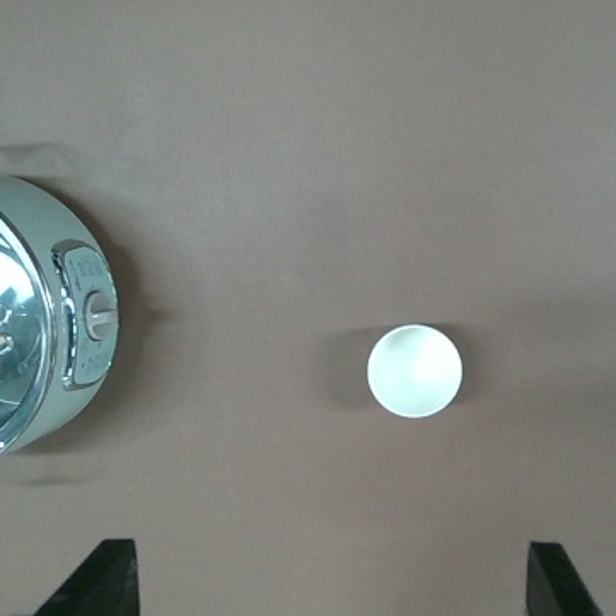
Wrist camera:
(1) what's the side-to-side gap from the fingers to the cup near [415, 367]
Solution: 4.6 cm right
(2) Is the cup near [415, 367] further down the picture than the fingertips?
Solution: no
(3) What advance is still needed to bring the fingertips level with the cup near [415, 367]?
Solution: 42.5 cm
